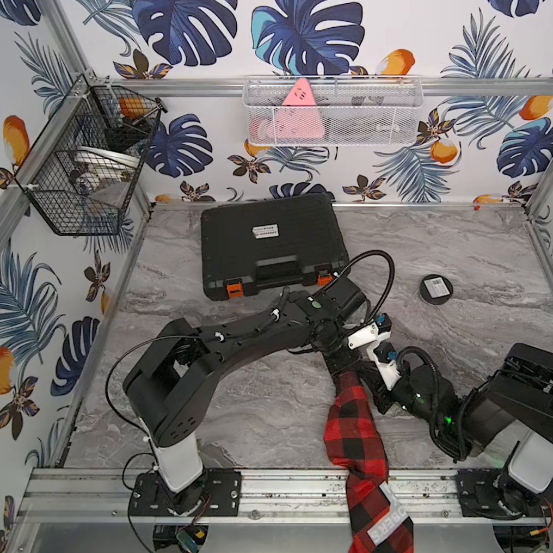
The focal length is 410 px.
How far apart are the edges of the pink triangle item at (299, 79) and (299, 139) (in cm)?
13.1
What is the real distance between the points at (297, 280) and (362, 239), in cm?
25.9
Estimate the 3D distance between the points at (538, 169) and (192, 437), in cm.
113.7
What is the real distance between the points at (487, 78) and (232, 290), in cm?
79.0
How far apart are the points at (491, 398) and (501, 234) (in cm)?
76.2
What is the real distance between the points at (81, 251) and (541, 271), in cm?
117.9
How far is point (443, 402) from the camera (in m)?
0.68
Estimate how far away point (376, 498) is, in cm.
72.9
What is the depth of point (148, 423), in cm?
47.1
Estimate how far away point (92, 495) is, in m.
0.77
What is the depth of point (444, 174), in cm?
120.2
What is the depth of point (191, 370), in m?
0.47
